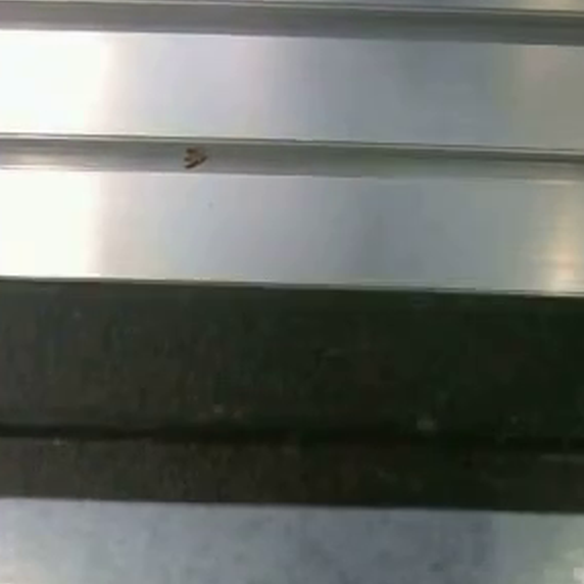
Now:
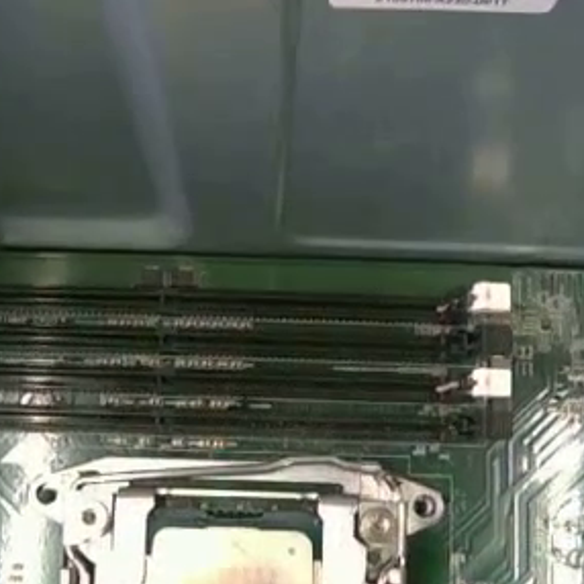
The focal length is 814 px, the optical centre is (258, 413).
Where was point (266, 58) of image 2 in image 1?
hidden
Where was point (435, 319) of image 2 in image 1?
hidden
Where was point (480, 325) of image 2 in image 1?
hidden
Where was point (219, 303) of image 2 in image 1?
hidden
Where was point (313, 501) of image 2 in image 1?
out of view
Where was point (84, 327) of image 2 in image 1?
hidden
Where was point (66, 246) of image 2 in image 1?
hidden
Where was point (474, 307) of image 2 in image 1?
hidden
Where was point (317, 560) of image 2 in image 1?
out of view
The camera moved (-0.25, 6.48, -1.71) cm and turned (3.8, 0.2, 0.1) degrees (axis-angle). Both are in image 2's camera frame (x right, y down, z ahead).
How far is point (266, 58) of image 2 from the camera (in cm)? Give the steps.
Match in image 1: hidden, so can't triangulate
Depth: about 12.2 cm
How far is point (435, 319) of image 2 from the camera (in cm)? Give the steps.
Match in image 1: hidden, so can't triangulate
Depth: about 20.4 cm
